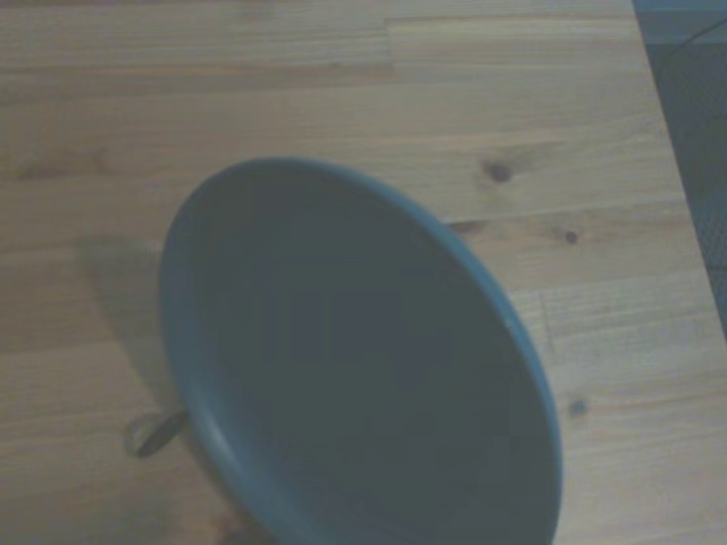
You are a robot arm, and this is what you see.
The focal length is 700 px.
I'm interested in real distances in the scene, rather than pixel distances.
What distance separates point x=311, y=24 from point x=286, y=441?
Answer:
distance from point x=311, y=24 to point x=286, y=441 is roughly 0.262 m
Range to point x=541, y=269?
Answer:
The camera sees point x=541, y=269 at a depth of 0.429 m.
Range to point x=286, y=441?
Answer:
Point x=286, y=441 lies at roughly 0.336 m from the camera.
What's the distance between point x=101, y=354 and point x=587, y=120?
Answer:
Point x=101, y=354 and point x=587, y=120 sit about 0.334 m from each other.
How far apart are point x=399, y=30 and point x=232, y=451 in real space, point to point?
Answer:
Taking depth into account, point x=399, y=30 and point x=232, y=451 are 0.285 m apart.
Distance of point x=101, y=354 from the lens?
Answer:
Measured from the camera, point x=101, y=354 is 0.364 m away.
